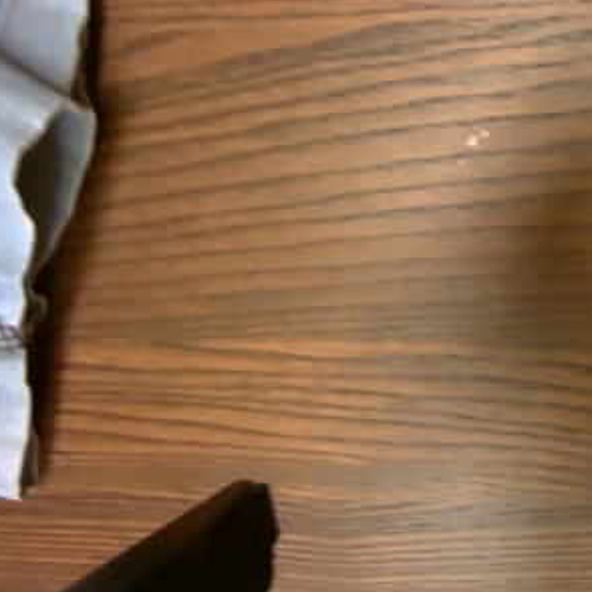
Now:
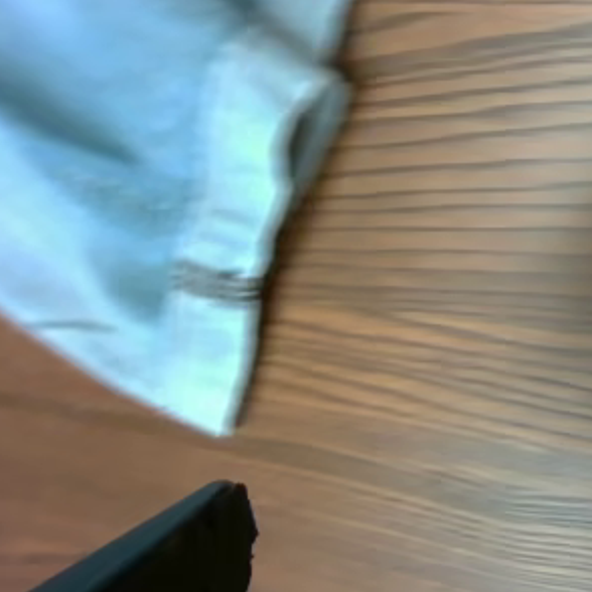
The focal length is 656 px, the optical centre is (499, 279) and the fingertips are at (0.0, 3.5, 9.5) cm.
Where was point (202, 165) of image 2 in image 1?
out of view
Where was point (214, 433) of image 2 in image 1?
[5, 497]
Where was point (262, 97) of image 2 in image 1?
out of view
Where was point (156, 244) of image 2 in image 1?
out of view
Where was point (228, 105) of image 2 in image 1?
out of view
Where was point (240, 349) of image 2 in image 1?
[21, 402]
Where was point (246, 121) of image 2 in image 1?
out of view
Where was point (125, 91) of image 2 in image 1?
out of view
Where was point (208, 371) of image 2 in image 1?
out of view
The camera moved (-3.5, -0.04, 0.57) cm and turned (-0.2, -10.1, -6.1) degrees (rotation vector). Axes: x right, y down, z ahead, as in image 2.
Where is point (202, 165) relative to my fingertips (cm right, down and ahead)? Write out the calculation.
Same point in image 1: out of view, so can't triangulate
Depth by eye ≈ 24.5 cm
Right of the camera = (x − centre x) × depth / focal length = (202 − 499) × 24.5 / 656 = -11.1 cm
Down from the camera = (y − centre y) × depth / focal length = (165 − 279) × 24.5 / 656 = -4.3 cm
From the fingertips = (right, down, depth) − fingertips = (-11.1, -4.3, 24.5) − (0.0, 3.5, 9.5) = (-11.1, -7.8, 15.0) cm
Between the fingers? no
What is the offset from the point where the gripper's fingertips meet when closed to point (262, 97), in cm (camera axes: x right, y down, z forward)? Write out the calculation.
Same point in image 1: out of view, so can't triangulate
Depth by eye ≈ 22.1 cm
Right of the camera = (x − centre x) × depth / focal length = (262 − 499) × 22.1 / 656 = -8.0 cm
Down from the camera = (y − centre y) × depth / focal length = (97 − 279) × 22.1 / 656 = -6.1 cm
From the fingertips = (right, down, depth) − fingertips = (-8.0, -6.1, 22.1) − (0.0, 3.5, 9.5) = (-8.0, -9.6, 12.6) cm
Between the fingers? no
